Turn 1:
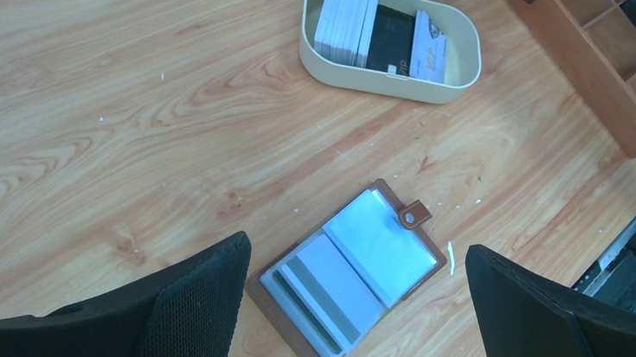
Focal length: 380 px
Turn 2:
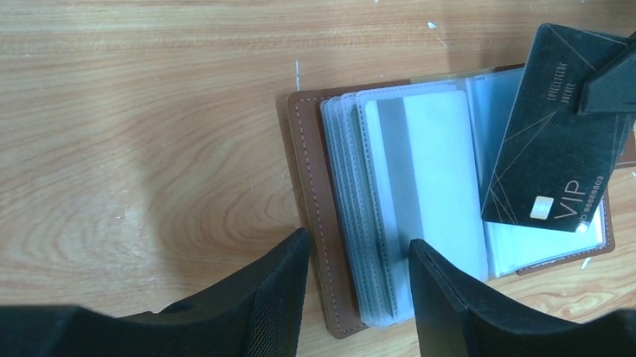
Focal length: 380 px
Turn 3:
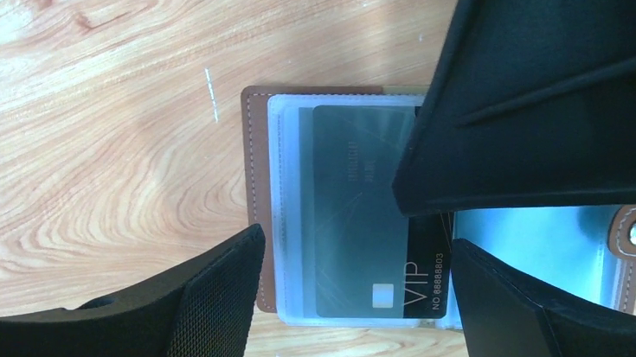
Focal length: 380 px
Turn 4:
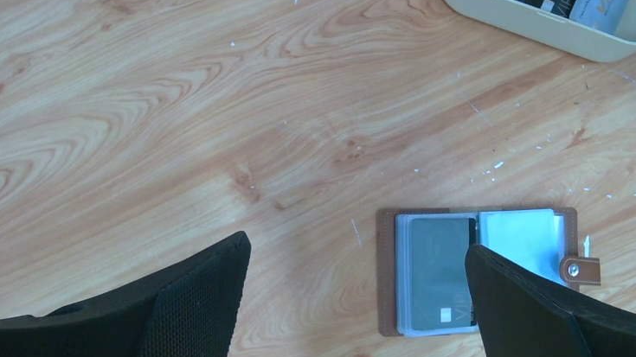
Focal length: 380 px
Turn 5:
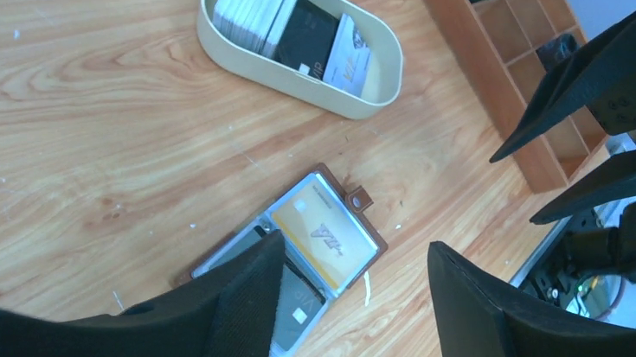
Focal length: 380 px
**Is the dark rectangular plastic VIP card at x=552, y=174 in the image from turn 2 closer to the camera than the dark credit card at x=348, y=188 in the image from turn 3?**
no

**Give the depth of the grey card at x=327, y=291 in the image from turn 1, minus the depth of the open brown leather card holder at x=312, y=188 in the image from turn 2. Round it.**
6 inches

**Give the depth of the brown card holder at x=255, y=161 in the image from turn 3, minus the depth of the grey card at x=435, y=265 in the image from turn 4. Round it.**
-5 inches

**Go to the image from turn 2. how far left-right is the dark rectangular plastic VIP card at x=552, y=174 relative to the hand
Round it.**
right: 3 inches

